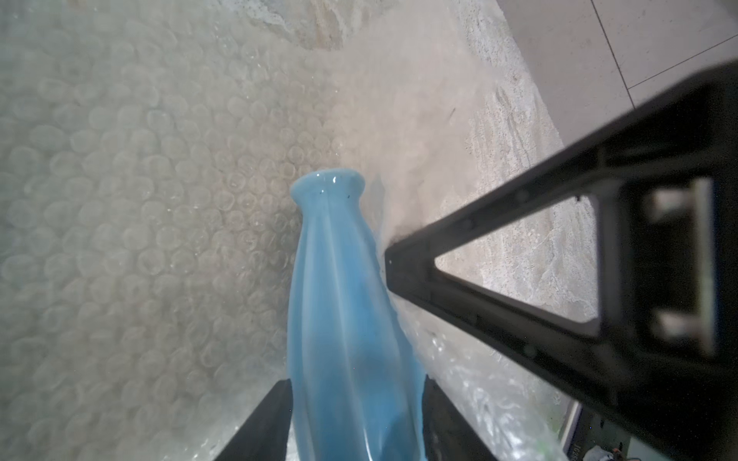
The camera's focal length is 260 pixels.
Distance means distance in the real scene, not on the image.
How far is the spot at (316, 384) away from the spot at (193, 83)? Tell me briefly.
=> Looks like 5.4 inches.
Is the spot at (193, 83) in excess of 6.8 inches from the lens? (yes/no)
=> No
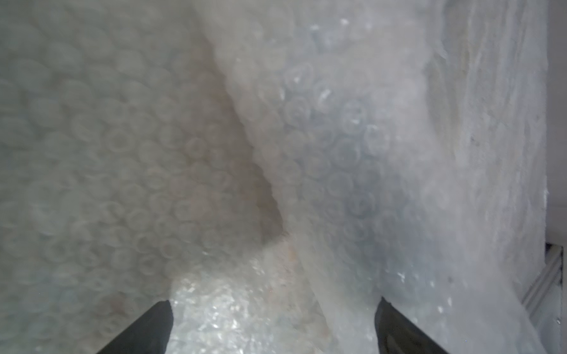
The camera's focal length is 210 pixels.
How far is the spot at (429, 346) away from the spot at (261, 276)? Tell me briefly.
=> Looks like 3.1 inches.
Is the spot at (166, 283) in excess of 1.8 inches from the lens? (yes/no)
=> Yes
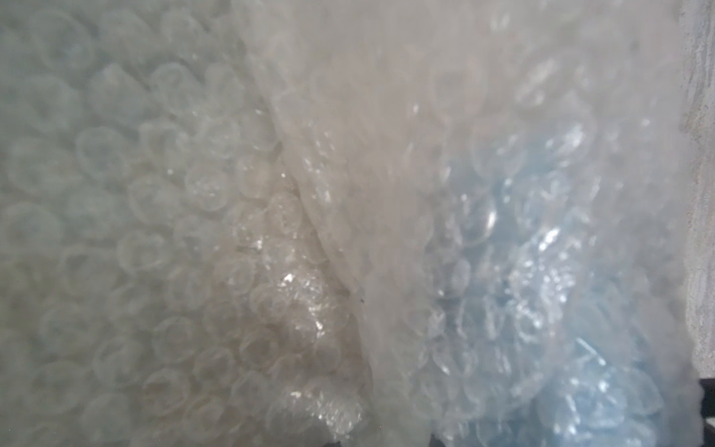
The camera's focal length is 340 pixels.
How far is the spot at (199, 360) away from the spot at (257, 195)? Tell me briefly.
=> Looks like 1.5 inches.
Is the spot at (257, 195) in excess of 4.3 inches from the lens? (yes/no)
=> No
